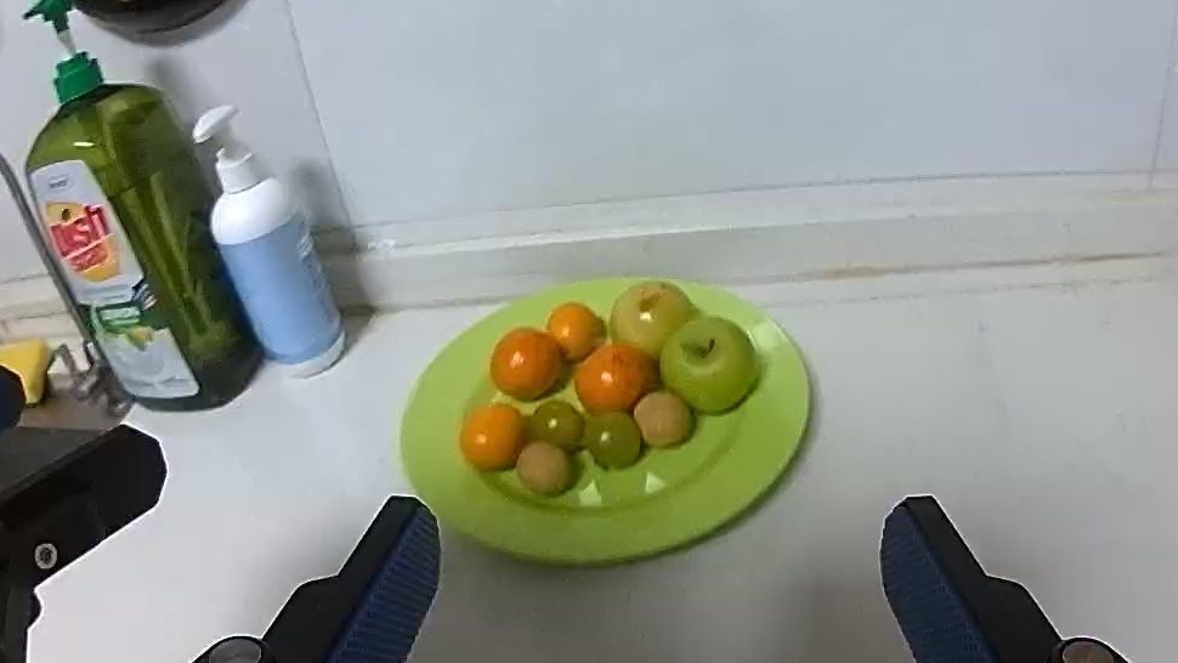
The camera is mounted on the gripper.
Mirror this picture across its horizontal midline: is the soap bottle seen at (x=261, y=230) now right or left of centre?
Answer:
left
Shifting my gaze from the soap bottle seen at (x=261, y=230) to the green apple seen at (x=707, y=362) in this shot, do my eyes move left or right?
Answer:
right
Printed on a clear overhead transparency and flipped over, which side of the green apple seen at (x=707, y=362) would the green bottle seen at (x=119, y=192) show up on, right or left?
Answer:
right
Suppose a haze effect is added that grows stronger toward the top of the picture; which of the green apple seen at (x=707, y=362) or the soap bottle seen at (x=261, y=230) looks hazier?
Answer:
the soap bottle
